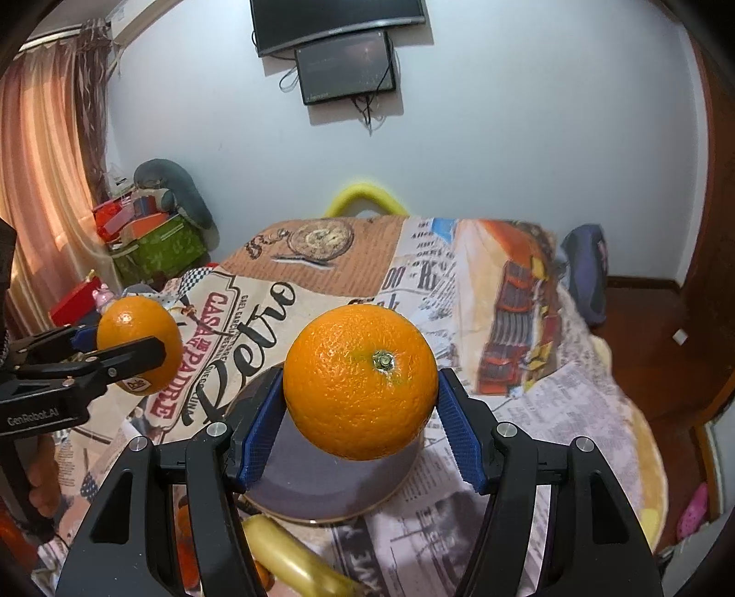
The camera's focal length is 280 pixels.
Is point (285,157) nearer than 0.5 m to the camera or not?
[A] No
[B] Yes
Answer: A
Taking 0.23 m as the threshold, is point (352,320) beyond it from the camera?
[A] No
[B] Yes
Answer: A
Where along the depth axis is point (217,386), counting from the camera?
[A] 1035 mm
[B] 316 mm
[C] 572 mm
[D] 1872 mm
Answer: B
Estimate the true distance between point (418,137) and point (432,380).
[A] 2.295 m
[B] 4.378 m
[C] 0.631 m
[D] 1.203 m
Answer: D
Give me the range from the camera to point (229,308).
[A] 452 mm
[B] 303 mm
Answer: A
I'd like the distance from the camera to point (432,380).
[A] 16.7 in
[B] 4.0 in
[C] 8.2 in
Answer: B
